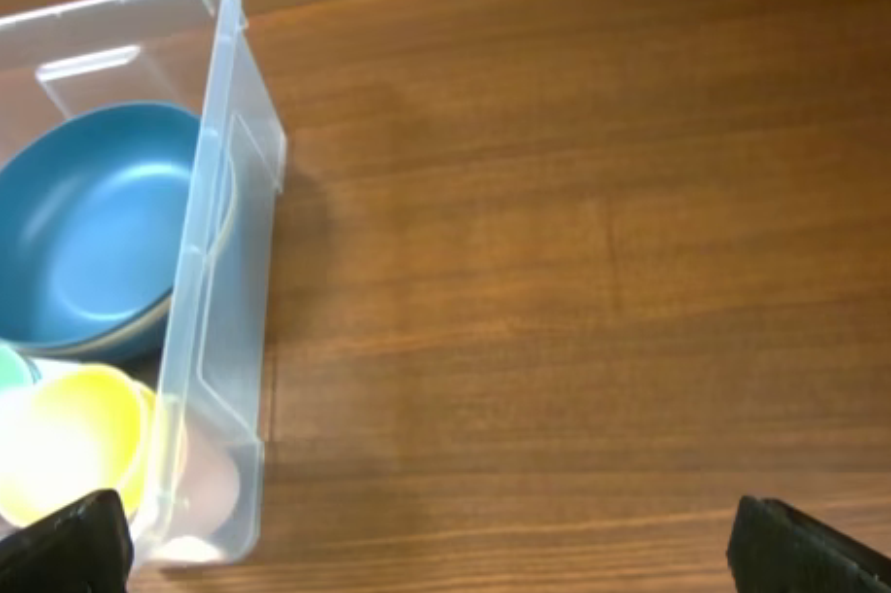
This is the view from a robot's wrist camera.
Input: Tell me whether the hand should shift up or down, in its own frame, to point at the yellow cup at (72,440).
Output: Down
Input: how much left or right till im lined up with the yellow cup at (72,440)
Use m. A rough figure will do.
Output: 0.17 m left
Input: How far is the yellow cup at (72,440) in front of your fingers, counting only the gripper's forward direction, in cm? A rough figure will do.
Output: Approx. 16 cm
